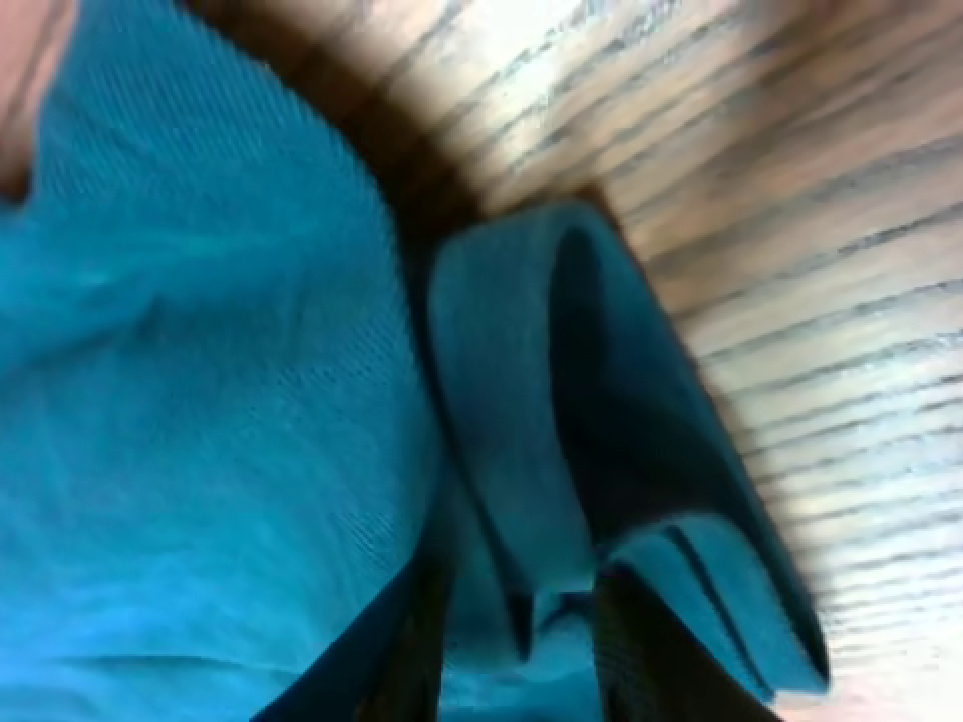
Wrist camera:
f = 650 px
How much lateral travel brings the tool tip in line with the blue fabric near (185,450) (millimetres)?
65 mm to the left.
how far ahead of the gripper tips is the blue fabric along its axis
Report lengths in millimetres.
Roughly 36 mm.
